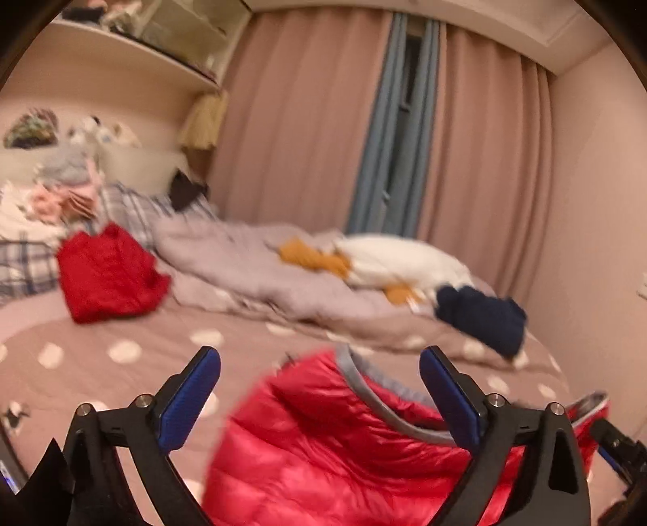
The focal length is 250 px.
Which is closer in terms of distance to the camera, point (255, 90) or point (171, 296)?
point (171, 296)

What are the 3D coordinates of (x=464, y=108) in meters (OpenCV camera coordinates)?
(0.844, -1.013, 1.057)

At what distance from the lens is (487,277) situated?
51.04 inches

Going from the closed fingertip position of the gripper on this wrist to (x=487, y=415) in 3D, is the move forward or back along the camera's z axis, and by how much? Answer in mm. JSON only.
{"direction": "back", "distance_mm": 70}

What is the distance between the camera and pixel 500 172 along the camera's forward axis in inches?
43.89

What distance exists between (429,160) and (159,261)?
1.42m

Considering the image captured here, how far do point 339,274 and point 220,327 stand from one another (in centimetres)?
42.1

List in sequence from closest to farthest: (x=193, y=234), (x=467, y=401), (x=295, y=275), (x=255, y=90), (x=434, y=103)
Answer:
(x=467, y=401) → (x=295, y=275) → (x=193, y=234) → (x=434, y=103) → (x=255, y=90)

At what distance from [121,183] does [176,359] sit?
0.92 m

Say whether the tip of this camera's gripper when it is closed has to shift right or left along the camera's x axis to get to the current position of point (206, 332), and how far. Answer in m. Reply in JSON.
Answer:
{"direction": "left", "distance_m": 0.270}

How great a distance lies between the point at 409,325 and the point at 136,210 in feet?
3.76

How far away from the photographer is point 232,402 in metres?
0.37

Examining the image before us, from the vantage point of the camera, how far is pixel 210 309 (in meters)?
0.63

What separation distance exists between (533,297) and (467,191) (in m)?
0.81

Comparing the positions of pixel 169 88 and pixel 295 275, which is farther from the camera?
pixel 169 88

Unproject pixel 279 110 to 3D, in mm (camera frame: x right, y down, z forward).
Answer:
(-277, -1083, 1336)

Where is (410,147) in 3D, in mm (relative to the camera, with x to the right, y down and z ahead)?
(497, -743, 1218)

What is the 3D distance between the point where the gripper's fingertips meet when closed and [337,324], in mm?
508

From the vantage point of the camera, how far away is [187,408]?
71mm

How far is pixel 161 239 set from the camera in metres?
0.84

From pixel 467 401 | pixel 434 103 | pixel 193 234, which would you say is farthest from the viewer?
pixel 434 103

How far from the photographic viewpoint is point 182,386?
7.4cm

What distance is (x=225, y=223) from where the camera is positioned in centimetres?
119.4

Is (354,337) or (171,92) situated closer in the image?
(354,337)

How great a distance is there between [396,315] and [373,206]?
2.959ft

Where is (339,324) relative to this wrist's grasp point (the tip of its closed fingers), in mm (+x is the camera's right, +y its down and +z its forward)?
(43, 82, 499)

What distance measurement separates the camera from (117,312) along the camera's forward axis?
44.3cm
